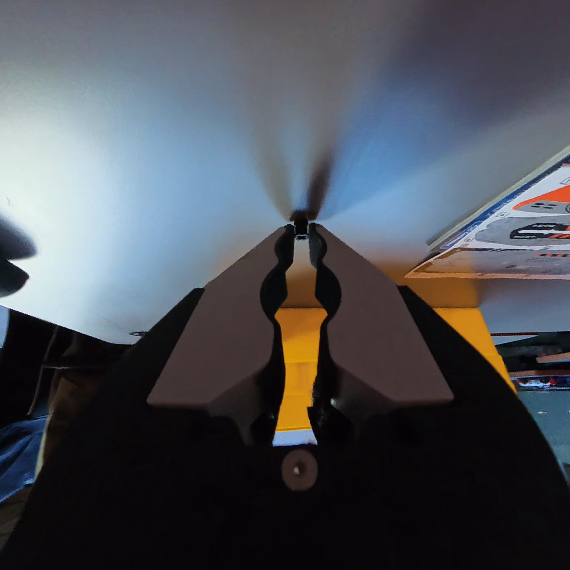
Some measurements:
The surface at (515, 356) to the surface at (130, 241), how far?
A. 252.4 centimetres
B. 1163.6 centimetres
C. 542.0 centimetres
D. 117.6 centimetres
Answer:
A. 252.4 centimetres
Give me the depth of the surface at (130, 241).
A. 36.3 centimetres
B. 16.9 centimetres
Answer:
B. 16.9 centimetres
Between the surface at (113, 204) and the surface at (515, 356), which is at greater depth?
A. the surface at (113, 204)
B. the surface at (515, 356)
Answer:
B. the surface at (515, 356)
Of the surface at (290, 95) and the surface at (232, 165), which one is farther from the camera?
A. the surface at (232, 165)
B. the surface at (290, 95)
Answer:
A. the surface at (232, 165)
